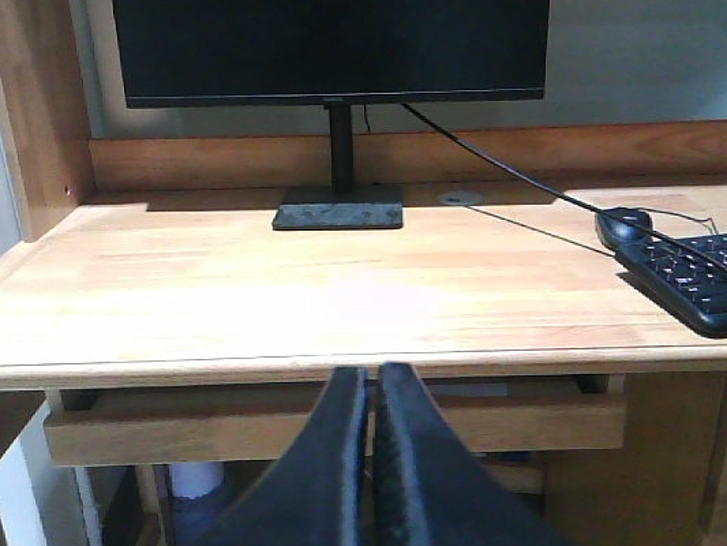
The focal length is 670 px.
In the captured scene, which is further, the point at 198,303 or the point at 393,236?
the point at 393,236

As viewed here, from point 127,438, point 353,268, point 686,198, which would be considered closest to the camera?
point 127,438

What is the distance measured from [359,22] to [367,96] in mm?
89

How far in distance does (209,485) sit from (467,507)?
1.355 meters

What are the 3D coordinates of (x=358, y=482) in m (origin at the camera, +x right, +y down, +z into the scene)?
(-0.001, 0.026, 0.084)

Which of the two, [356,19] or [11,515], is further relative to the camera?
[11,515]

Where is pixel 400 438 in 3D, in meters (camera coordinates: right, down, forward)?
(0.005, 0.022, 0.091)

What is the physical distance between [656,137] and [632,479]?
511 millimetres

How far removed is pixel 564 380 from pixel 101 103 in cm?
80.6

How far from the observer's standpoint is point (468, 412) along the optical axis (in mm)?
614

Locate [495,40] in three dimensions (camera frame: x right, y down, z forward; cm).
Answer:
(16.2, -28.4, 81.5)

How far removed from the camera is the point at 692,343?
1.924ft

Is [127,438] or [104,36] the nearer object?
[127,438]

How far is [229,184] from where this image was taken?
41.00 inches

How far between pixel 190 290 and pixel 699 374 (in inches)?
20.08

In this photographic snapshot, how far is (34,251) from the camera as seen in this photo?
2.706ft

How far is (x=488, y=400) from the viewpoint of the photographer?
2.029 feet

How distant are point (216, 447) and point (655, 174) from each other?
776mm

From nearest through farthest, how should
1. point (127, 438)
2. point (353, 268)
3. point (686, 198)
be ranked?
point (127, 438), point (353, 268), point (686, 198)

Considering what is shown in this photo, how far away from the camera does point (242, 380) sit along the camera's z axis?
0.586 m

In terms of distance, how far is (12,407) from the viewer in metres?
0.741

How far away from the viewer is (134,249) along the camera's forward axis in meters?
0.820

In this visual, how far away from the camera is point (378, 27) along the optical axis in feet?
2.682
